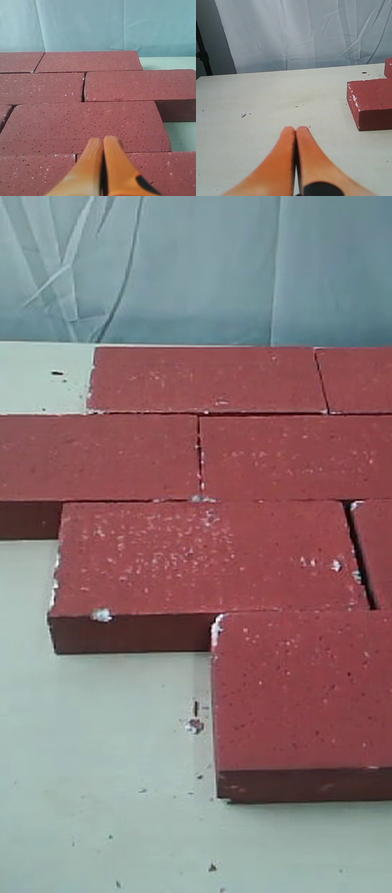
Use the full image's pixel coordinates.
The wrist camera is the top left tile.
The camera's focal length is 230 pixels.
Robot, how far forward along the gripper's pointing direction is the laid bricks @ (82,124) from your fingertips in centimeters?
21.0 cm
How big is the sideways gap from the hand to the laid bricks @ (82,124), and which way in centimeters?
3.2 cm left
